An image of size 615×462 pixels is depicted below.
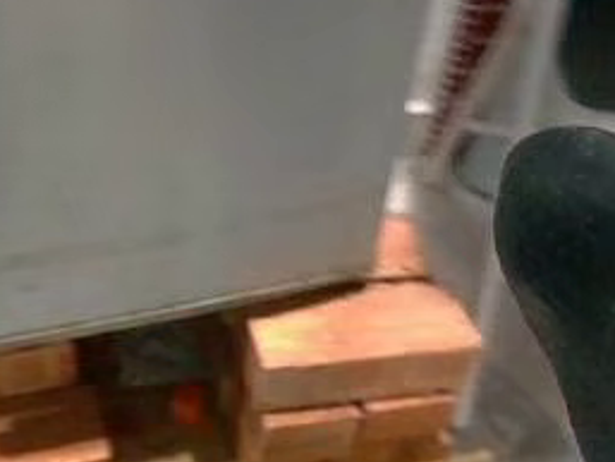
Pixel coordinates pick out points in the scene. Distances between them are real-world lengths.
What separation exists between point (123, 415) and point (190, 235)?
0.926 feet

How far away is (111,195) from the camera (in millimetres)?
740

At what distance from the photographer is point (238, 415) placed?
3.082 ft

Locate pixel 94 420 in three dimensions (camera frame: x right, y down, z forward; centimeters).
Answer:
(-20.1, 17.8, 93.0)

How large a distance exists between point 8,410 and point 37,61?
41.7cm

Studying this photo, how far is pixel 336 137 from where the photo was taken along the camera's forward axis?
2.623ft

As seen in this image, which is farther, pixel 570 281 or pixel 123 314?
pixel 123 314

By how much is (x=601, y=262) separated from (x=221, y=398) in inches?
36.20

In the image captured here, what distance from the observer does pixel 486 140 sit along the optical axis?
4.170 ft

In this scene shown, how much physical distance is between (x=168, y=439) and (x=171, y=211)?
0.305 meters

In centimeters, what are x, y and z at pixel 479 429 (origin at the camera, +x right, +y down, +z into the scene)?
(16.8, 19.7, 105.9)

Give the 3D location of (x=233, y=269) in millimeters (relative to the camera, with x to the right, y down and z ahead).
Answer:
(-64, 32, 842)

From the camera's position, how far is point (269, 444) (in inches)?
35.50

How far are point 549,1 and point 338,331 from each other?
13.18 inches

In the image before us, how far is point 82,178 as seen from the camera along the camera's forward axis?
0.717 meters

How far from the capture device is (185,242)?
802mm

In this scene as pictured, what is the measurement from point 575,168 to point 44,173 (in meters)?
0.640

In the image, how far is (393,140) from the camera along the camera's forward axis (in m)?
0.828

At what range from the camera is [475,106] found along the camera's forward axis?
1121 millimetres
